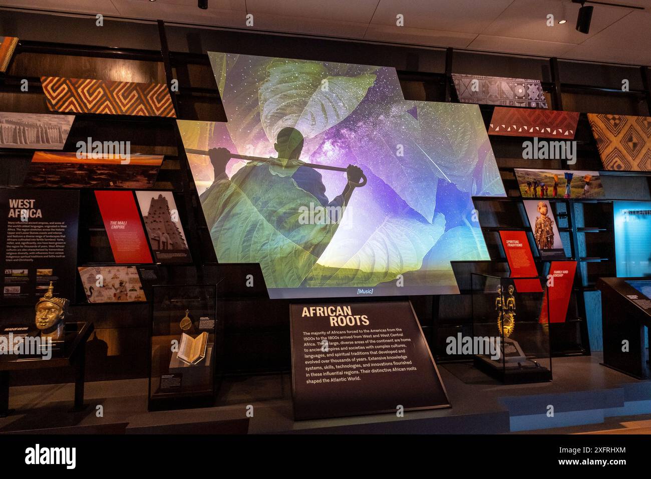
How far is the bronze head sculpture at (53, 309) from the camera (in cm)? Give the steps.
Edges: (52, 282), (44, 337)
Real size ~ 36.4 cm
Size in pixels = sqrt((52 - 44)**2 + (337 - 282)**2) = 56 px
Focal length ~ 350 px
Distance = focal length * real size / size in pixels = 350 * 36.4 / 56 = 227.5 cm
